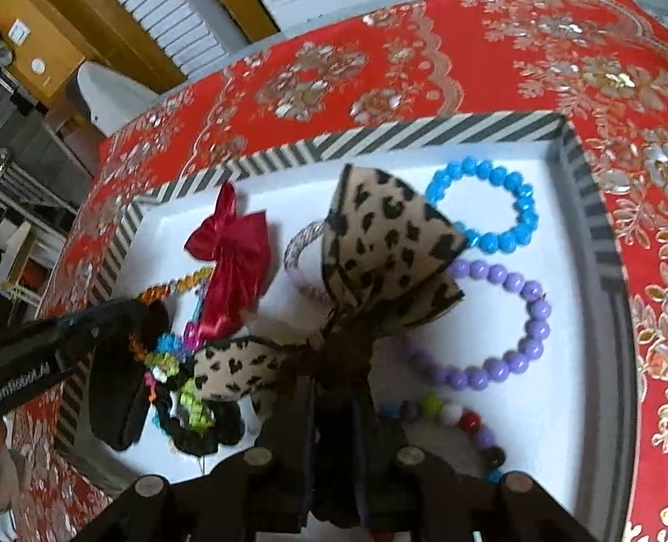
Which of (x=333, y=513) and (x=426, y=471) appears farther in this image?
(x=333, y=513)

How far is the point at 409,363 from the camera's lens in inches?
5.94

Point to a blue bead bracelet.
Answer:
[486,204]

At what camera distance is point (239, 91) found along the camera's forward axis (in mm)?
380

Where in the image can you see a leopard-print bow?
(388, 250)

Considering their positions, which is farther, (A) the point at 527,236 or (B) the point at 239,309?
(B) the point at 239,309

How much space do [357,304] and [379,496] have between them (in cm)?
7.5

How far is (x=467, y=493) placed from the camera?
0.064m

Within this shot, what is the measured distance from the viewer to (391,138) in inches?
7.38

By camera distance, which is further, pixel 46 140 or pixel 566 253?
pixel 46 140

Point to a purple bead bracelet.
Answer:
[509,324]

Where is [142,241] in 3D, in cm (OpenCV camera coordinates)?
(-16.9, -2.9, 27.7)

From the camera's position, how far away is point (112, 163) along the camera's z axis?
0.484 m

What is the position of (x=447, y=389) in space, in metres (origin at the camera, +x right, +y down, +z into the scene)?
(0.049, 0.050, 0.138)

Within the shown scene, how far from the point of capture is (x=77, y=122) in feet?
3.077

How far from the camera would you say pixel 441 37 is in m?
0.279

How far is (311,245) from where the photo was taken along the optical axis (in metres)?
0.206

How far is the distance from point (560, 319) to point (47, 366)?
0.218 metres

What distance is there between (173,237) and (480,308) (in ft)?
0.791

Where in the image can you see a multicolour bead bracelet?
(463, 422)

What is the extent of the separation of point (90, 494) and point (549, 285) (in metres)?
0.345
